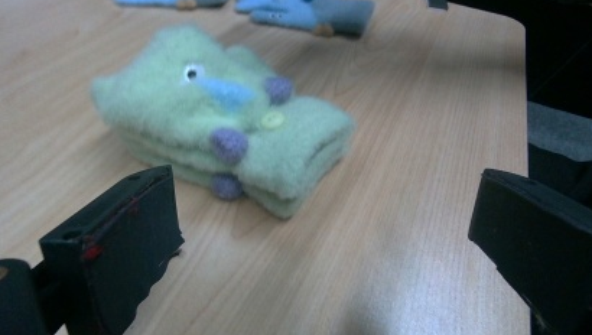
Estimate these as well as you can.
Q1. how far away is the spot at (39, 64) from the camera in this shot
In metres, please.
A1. approx. 0.22 metres

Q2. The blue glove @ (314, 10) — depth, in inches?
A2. approx. 11 inches

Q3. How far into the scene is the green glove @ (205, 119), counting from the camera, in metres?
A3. approx. 0.14 metres

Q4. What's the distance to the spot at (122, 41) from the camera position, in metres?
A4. approx. 0.25 metres

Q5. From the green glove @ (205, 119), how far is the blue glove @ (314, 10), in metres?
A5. approx. 0.20 metres

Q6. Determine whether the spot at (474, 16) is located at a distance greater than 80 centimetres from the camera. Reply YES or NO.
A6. NO

